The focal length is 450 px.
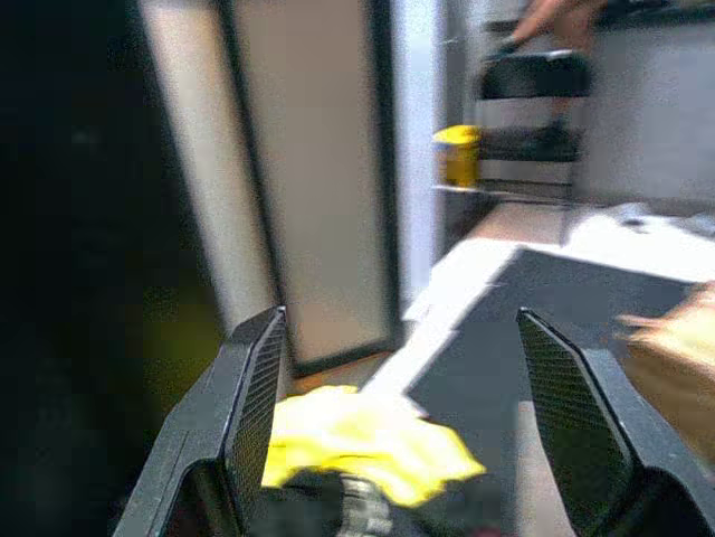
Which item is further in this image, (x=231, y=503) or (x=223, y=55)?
(x=223, y=55)

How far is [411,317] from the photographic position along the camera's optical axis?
123.1cm

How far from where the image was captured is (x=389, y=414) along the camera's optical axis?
421 mm

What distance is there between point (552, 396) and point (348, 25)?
902 millimetres

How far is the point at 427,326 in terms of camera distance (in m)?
1.30

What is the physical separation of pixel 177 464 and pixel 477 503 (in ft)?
1.16

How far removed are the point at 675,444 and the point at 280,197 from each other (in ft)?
2.91

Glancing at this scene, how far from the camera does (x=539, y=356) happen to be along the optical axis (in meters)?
0.10

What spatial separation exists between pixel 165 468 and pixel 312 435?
0.38 metres

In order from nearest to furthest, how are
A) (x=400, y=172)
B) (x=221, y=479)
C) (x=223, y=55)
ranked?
(x=221, y=479)
(x=223, y=55)
(x=400, y=172)

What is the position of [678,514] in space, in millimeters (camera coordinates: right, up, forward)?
(46, -36, 65)

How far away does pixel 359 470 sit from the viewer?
370mm

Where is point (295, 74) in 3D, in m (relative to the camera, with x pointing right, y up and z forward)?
(-0.120, 0.354, 0.846)

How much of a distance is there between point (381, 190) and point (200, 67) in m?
0.45

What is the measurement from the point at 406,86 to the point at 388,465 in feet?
2.65

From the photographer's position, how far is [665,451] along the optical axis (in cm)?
6.6

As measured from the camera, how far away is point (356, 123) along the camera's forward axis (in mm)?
932

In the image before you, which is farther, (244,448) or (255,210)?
(255,210)

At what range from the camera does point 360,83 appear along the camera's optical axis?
2.968ft

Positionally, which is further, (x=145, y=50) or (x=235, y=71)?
(x=235, y=71)

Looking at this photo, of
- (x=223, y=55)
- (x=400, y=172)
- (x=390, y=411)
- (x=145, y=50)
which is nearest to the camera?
(x=145, y=50)

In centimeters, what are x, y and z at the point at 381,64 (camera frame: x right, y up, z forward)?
(4.4, 40.0, 90.8)

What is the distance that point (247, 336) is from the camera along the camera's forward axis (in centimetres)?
9.1
